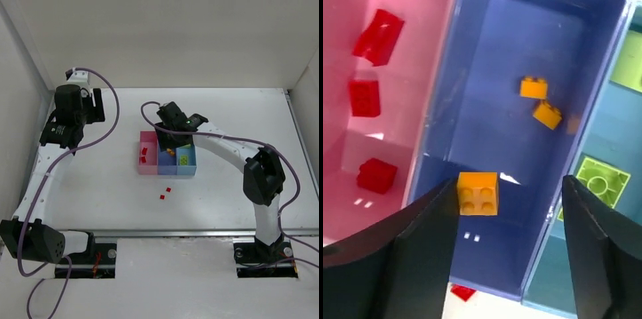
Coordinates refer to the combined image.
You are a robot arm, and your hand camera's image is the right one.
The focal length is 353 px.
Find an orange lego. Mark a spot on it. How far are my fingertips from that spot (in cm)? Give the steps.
Where the fingertips would meet: at (510, 185), depth ≈ 14.9 cm
Orange lego: at (476, 193), depth ≈ 14.4 cm
Forward = object depth - fingertip depth = 14.4 - 14.9 = -0.5 cm
Right of the fingertips ≈ -1.4 cm
Down from the fingertips ≈ 0.3 cm
Distance = √(forward² + right² + down²) = √((-0.5)² + (-1.4)² + 0.3²) = 1.5 cm
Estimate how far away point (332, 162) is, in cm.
24.1
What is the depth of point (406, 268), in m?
0.082
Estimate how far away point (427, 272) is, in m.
0.098
